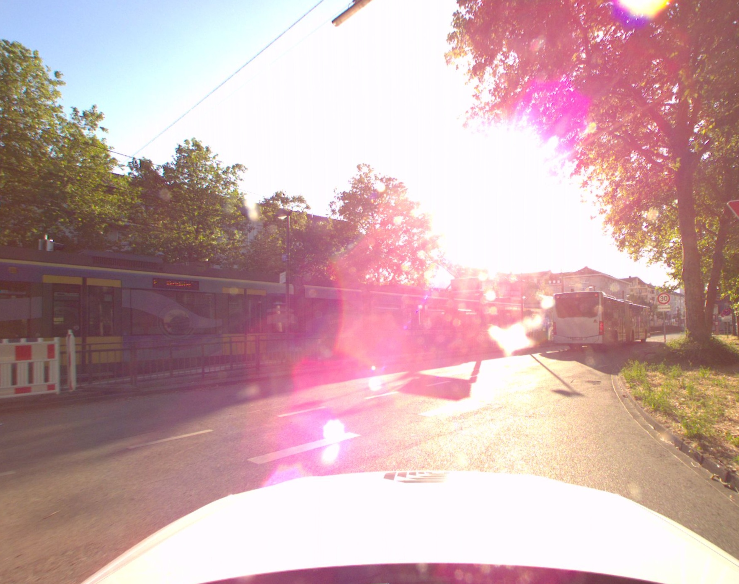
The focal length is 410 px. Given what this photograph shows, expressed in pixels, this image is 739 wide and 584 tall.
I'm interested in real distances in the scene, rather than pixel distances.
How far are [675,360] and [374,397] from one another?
982 cm

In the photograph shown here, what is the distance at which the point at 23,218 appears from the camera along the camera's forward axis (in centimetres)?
2481

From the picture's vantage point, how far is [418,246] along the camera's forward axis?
41468mm

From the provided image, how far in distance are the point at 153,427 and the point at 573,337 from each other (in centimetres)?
1895

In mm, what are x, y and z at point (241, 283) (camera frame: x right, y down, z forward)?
(-4074, -254, 13777)

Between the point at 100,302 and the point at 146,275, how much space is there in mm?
1283

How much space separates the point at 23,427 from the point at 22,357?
1604 millimetres

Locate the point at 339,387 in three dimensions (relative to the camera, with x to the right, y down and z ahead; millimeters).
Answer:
(-643, 2170, 9305)

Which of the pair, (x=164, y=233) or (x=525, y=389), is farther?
(x=164, y=233)

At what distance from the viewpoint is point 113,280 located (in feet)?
37.0

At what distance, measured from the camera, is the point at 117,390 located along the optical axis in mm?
8277

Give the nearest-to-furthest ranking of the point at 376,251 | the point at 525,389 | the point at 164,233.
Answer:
the point at 525,389 < the point at 164,233 < the point at 376,251

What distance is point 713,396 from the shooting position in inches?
260

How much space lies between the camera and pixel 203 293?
12.7 meters

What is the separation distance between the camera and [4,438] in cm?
590

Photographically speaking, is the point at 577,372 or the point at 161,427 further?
the point at 577,372

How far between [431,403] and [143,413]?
16.1 ft

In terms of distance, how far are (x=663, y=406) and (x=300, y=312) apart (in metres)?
11.8

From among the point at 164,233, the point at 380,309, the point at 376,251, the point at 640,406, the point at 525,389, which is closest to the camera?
the point at 640,406

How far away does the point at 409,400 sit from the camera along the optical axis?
7593 millimetres

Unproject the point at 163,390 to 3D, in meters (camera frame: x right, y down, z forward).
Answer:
(-4.22, 2.03, 8.84)

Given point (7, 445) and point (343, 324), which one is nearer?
point (7, 445)

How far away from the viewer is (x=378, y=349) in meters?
14.2
